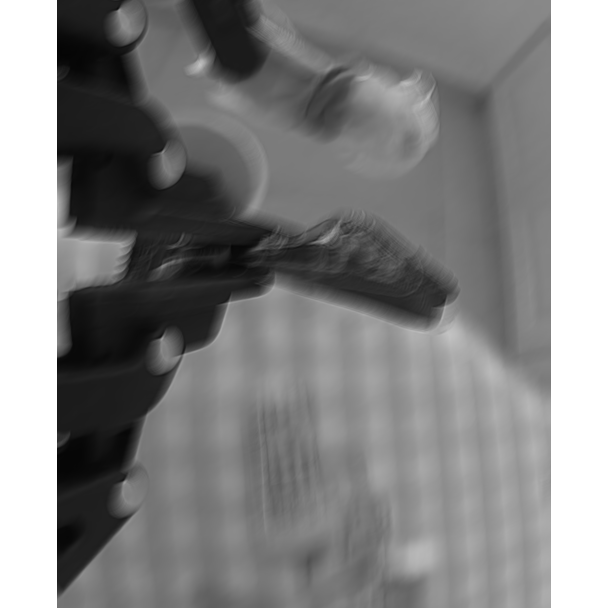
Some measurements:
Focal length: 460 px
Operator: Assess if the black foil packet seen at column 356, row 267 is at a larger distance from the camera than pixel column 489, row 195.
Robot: No.
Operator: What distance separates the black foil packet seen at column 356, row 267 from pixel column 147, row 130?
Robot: 6.5 cm.
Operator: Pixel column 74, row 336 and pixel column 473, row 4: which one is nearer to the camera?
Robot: Pixel column 74, row 336.
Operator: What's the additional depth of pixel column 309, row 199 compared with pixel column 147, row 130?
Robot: 99.3 cm.
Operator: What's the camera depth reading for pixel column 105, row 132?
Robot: 6.4 cm.
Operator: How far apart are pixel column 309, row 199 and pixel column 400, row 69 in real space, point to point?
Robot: 51.8 cm.
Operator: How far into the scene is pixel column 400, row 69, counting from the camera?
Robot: 119.1 cm.
